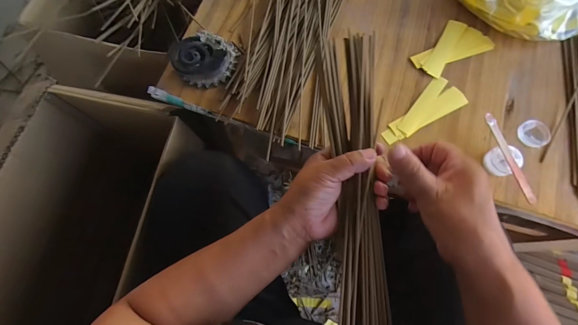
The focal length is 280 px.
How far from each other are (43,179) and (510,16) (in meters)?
0.772

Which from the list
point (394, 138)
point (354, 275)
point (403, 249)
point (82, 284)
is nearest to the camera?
point (354, 275)

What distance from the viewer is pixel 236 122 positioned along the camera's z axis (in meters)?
0.405

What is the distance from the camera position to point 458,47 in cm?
43.5

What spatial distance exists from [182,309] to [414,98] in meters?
0.394

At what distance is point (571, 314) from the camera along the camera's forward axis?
1.994 feet

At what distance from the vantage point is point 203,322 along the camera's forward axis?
274 millimetres

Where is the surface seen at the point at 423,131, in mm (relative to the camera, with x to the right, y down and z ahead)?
(189, -43, 399)

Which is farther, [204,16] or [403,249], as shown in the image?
[204,16]

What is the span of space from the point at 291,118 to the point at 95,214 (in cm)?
58.2

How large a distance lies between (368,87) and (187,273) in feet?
0.848

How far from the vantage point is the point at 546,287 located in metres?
0.668

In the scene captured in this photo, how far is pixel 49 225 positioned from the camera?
53.8 cm

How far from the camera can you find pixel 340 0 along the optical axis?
0.462 m

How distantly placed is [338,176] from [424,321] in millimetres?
214

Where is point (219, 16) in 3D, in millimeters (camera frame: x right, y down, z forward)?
(-111, -234, 457)

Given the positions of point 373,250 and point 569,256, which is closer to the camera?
point 373,250

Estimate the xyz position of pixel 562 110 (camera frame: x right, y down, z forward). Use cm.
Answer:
(38.6, -7.4, 40.2)

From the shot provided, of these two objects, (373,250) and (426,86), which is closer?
(373,250)

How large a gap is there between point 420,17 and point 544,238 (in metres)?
0.463

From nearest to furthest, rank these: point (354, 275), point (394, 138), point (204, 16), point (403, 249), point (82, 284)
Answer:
point (354, 275) → point (403, 249) → point (394, 138) → point (204, 16) → point (82, 284)

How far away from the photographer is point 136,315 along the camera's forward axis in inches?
10.51

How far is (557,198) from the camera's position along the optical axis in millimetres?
368
